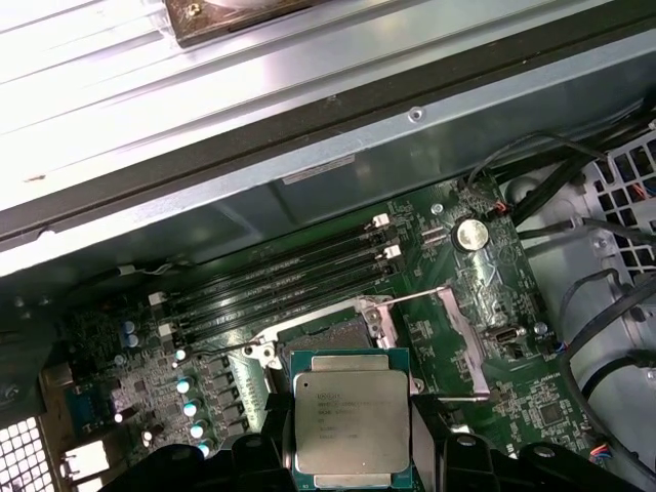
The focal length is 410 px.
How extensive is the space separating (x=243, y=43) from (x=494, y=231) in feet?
0.738

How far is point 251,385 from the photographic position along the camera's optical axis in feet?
0.850

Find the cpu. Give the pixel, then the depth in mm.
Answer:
(351,420), 146 mm

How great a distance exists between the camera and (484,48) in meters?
0.121

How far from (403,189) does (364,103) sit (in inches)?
5.49

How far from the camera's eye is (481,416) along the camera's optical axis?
0.835 ft

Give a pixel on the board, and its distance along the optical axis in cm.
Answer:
[451,257], 26.4 cm

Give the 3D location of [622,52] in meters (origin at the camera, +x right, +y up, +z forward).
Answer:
(0.088, 0.060, 0.120)

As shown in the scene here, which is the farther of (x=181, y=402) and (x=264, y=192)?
(x=181, y=402)

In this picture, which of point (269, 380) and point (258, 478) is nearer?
point (258, 478)

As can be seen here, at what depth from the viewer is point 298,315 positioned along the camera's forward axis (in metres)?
0.262

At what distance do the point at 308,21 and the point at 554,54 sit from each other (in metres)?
0.226

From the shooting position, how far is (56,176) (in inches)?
11.51

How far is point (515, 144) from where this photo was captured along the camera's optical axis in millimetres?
226

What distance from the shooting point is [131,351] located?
264 millimetres

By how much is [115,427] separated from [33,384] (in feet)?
0.178

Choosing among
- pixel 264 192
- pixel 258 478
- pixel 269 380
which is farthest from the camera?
pixel 269 380

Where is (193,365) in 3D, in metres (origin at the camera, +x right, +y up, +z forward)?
(-0.087, -0.074, 0.261)

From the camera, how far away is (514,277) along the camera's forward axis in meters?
0.263
